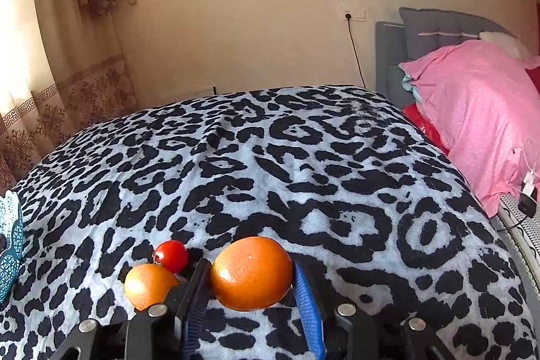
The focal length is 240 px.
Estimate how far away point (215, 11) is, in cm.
112.9
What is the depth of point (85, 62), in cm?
93.6
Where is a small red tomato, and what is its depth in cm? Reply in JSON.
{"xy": [170, 254], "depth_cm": 17.3}
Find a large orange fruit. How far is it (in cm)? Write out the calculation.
Position in the image: (253, 273)
Opposite edges: (242, 238), (260, 308)
Size in the image = sqrt((260 - 242)**2 + (308 - 238)**2) = 72 px
Actual size ~ 3.4 cm
Distance = focal length * actual size / size in the image = 240 * 3.4 / 72 = 11.3 cm
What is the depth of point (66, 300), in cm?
16.8
